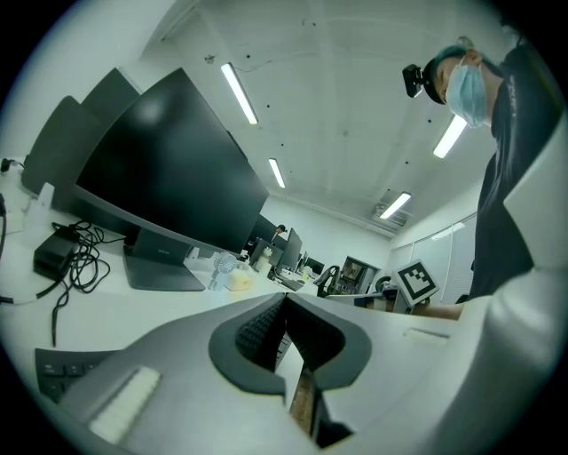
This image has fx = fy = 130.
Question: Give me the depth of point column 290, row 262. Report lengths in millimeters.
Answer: The depth is 1226mm.

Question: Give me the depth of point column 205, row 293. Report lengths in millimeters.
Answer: The depth is 330mm.

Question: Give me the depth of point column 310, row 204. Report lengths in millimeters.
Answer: The depth is 4279mm.

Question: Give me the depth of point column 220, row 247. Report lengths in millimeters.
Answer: The depth is 423mm.

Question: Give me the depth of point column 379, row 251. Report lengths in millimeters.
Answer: The depth is 3492mm.

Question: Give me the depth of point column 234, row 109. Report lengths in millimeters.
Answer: The depth is 2366mm.

